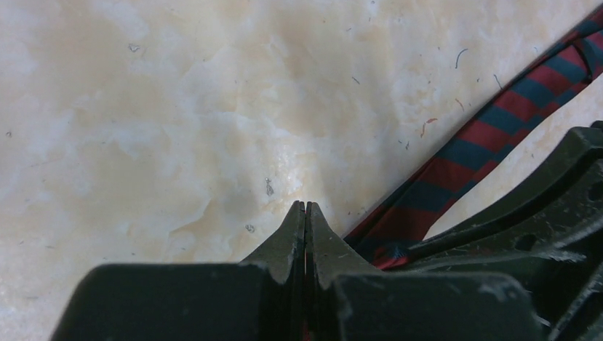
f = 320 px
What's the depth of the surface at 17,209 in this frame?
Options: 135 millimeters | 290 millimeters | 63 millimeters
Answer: 135 millimeters
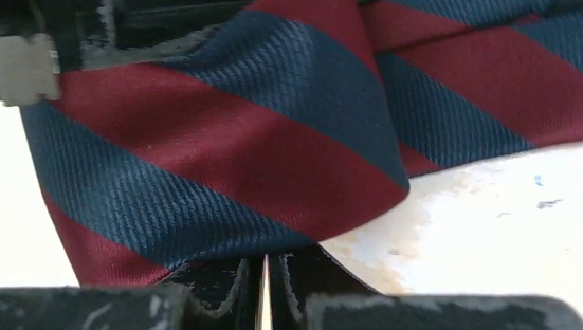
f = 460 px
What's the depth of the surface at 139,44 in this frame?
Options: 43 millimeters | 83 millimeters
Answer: 83 millimeters
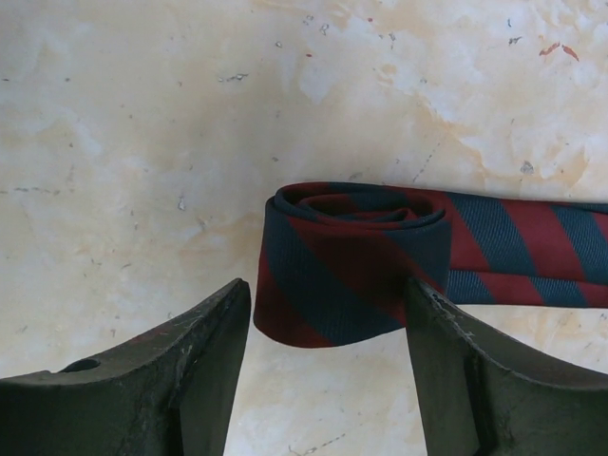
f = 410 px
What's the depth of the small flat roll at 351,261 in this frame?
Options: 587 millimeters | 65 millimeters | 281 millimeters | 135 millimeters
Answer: 135 millimeters
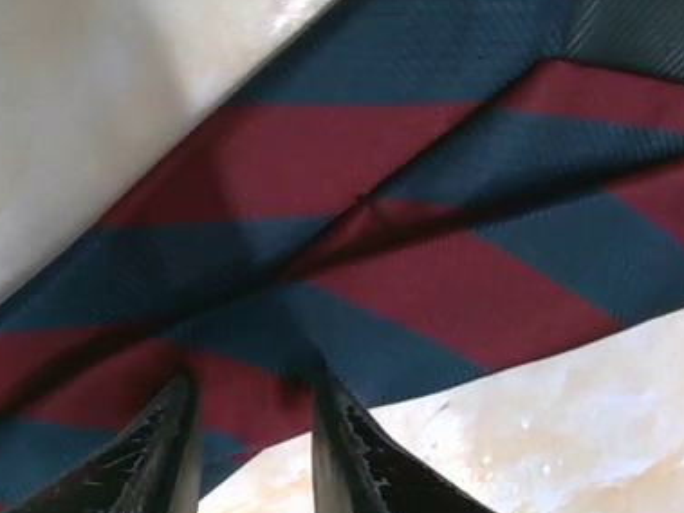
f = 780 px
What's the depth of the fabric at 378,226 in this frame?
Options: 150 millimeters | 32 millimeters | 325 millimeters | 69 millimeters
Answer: 150 millimeters
